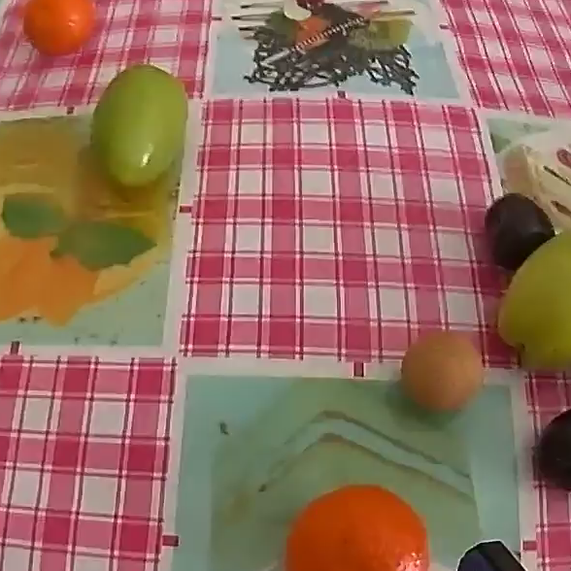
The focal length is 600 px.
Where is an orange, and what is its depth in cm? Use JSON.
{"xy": [357, 549], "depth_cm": 14.6}
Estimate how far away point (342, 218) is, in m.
0.219
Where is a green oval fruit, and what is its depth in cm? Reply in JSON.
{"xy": [142, 111], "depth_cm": 20.8}
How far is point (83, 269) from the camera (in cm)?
22.2
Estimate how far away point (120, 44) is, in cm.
26.9
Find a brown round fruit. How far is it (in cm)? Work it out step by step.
Pixel: (444, 369)
Edge pixels: (442, 331), (442, 411)
Apparent size = 411 - 331 = 80 px
Physical size ≈ 2.5 cm
Depth = focal length * physical size / apparent size = 600 * 2.5 / 80 = 18.8 cm
